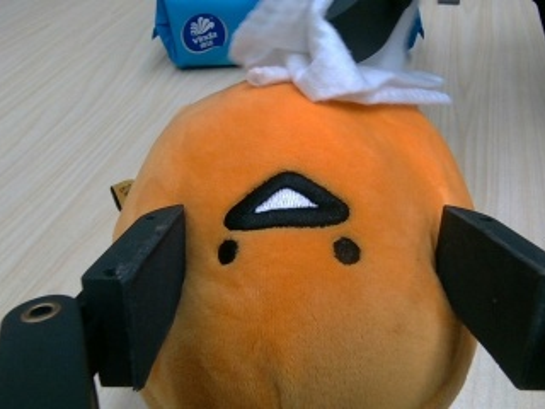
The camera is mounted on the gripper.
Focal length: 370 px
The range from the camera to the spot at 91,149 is 25.8 cm.
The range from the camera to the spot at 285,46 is 11.5 cm.
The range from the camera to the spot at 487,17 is 34.9 cm.
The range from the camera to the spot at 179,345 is 8.5 cm.
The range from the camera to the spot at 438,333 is 8.2 cm.
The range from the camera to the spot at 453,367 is 8.6 cm.
